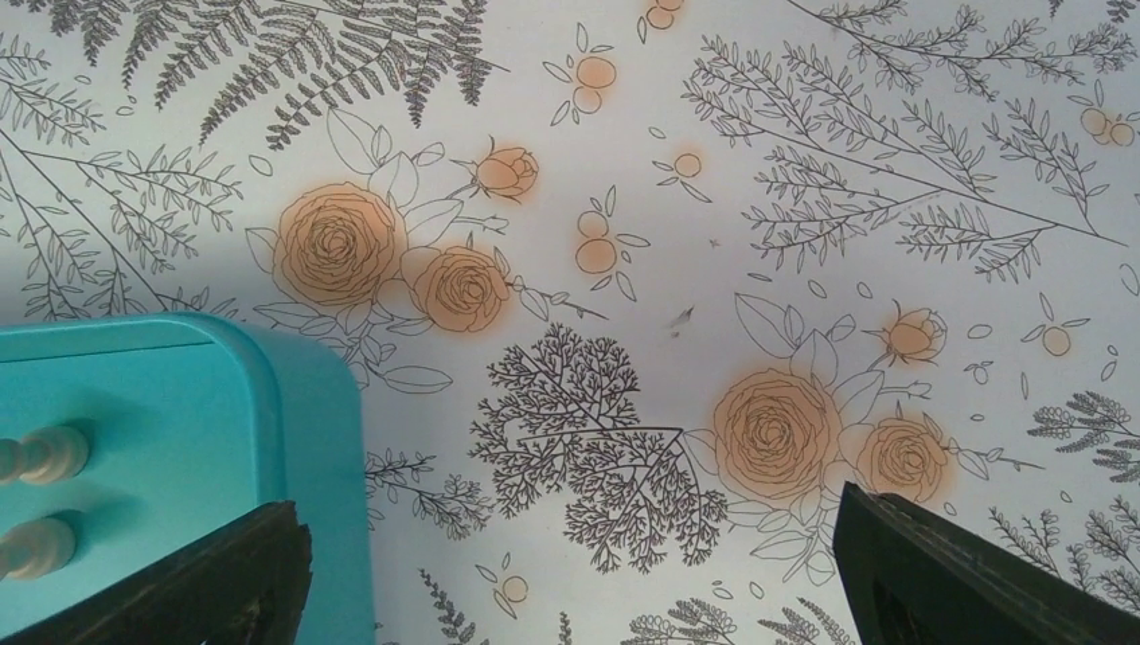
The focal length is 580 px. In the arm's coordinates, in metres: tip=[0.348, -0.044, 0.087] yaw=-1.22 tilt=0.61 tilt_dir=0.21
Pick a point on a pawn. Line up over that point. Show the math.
Pawn: at (45, 457)
Where the gripper would land: (563, 482)
Gap right in the image ≈ -0.140 m
Gap up in the image ≈ 0.010 m
Image right, in the arm's axes = (cos(yaw), sin(yaw)) = (cos(-1.22), sin(-1.22)) = (0.344, -0.939)
Image up, in the arm's axes = (-sin(yaw), cos(yaw)) = (0.939, 0.344)
Move = gap right * image right + gap up * image up = -0.140 * (0.344, -0.939) + 0.010 * (0.939, 0.344) = (-0.039, 0.135) m
Goal = tip + move = (0.348, -0.044) + (-0.039, 0.135) = (0.309, 0.091) m
Distance to move = sqrt((-0.039)^2 + 0.135^2) = 0.141 m
Lined up before moving (within 0.02 m)? 0.141 >= 0.02, so no
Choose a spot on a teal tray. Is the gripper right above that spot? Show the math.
Teal tray: at (211, 403)
Where the gripper would land: (563, 482)
Gap right in the image ≈ -0.104 m
Gap up in the image ≈ 0.024 m
Image right, in the arm's axes = (cos(yaw), sin(yaw)) = (cos(-1.22), sin(-1.22)) = (0.344, -0.939)
Image up, in the arm's axes = (-sin(yaw), cos(yaw)) = (0.939, 0.344)
Move = gap right * image right + gap up * image up = -0.104 * (0.344, -0.939) + 0.024 * (0.939, 0.344) = (-0.013, 0.106) m
Goal = tip + move = (0.348, -0.044) + (-0.013, 0.106) = (0.335, 0.062) m
Distance to move = sqrt((-0.013)^2 + 0.106^2) = 0.107 m
Lined up (within 0.02 m)? 0.107 >= 0.02, so no
